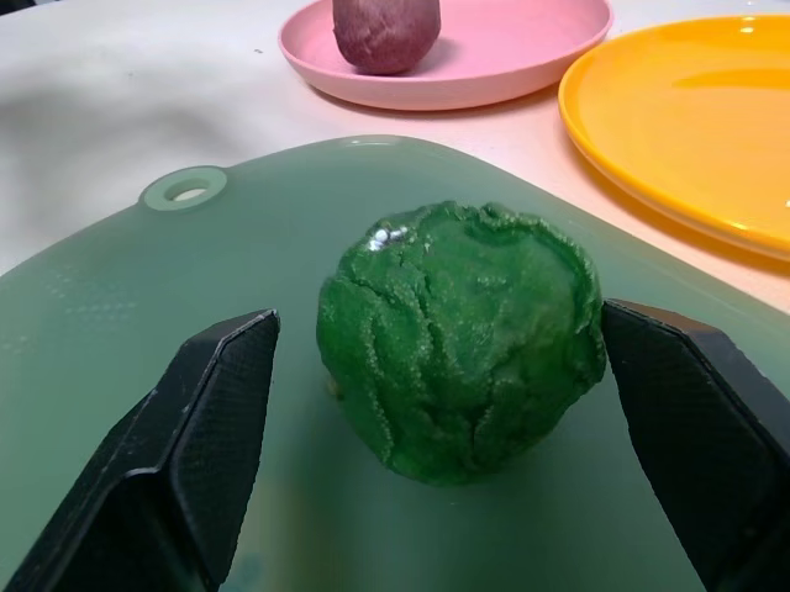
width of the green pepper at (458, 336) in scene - 6 centimeters
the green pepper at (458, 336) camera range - 8 centimeters
